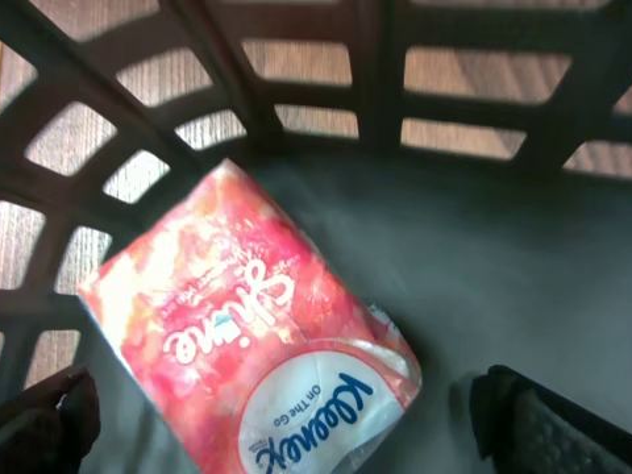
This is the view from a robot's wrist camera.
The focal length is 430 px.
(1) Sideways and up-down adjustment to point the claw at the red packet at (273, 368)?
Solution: Left by 0.3 cm / up by 0.3 cm
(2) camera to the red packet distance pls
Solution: 9.6 cm
